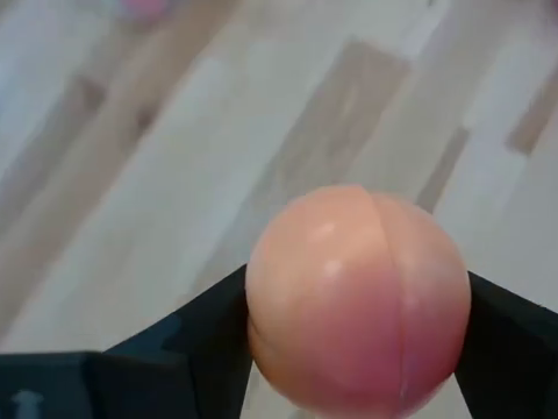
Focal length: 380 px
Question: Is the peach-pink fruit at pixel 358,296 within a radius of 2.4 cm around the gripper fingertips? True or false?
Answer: False

